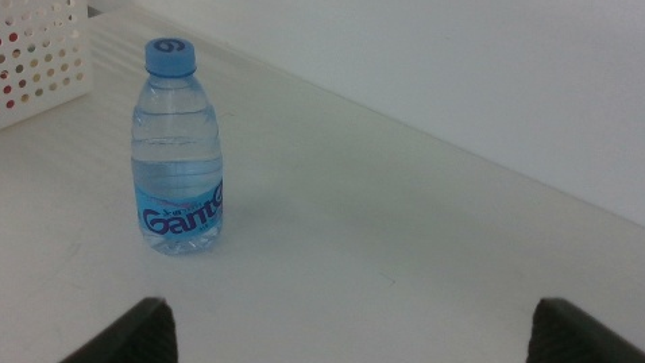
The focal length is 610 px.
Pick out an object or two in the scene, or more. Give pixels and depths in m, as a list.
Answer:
- bottle [177,154]: 0.415 m

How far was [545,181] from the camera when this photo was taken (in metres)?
0.608

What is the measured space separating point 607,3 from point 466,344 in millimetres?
298

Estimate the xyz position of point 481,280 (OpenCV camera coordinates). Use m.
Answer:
(0.127, 0.079, 0.492)

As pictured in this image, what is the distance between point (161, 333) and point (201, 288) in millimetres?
358

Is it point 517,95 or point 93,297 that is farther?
point 517,95

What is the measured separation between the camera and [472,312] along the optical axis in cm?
46.4

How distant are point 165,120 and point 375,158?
0.867 feet

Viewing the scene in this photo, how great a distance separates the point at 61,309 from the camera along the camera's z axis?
0.429 meters

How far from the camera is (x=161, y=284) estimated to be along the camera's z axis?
45.5 centimetres

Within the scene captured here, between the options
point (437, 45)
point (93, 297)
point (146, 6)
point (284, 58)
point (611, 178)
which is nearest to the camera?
point (93, 297)

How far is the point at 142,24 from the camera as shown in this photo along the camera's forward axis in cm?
79.5

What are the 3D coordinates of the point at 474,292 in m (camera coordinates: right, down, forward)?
(0.119, 0.087, 0.480)

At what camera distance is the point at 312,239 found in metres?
0.512

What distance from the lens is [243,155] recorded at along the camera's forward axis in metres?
0.591

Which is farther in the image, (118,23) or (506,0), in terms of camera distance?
(118,23)

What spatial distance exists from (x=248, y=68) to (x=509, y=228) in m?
0.364

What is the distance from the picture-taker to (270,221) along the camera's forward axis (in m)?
0.523
